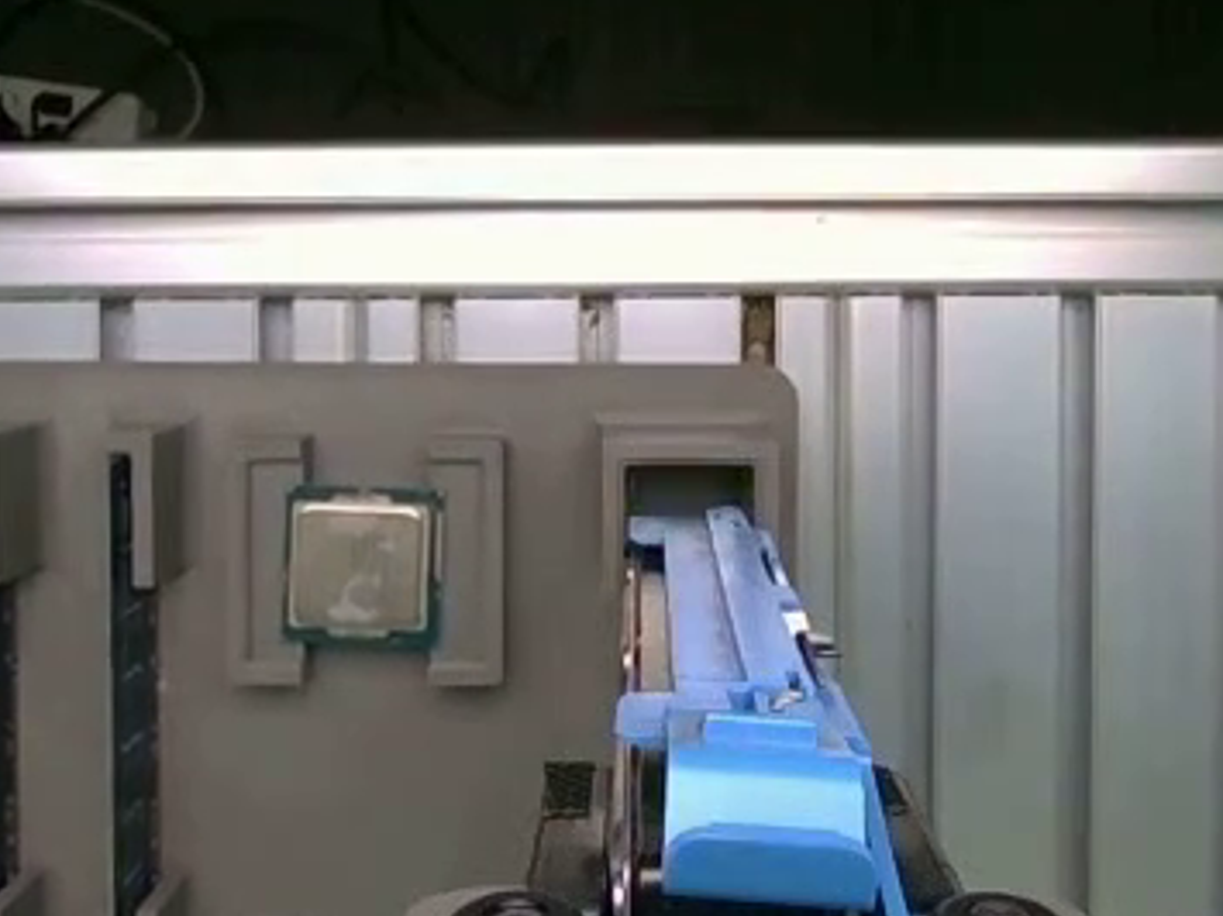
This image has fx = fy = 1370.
**Question:** 19 mm: is the processor chip wider than that? (Y/N)
**Answer:** Y

